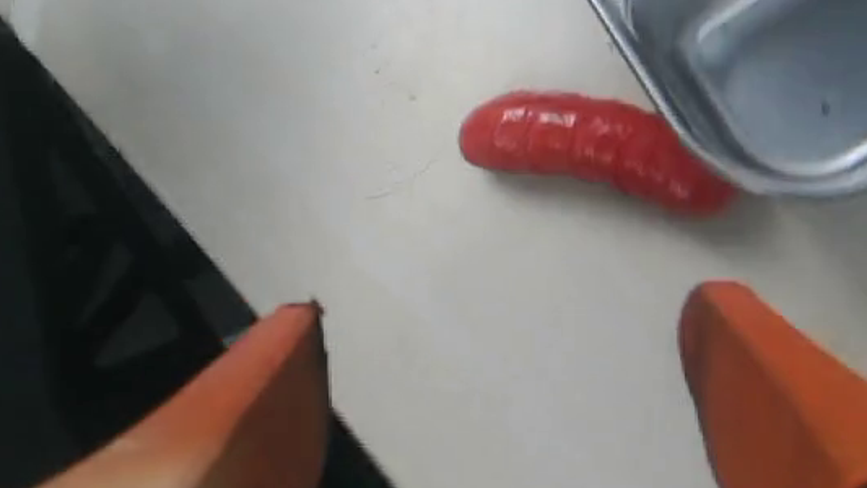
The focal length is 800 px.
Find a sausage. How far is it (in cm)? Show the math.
Position in the image: (591, 148)
Edges: (593, 181), (612, 99)
Apparent size = √((612 - 593)² + (181 - 99)²) = 84 px
Actual size ≈ 2.7 cm
Distance from the camera = focal length × actual size / apparent size = 800 × 2.7 / 84 = 25.7 cm
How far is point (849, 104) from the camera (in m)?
0.25
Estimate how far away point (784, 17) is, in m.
0.26
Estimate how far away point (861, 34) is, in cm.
25.3
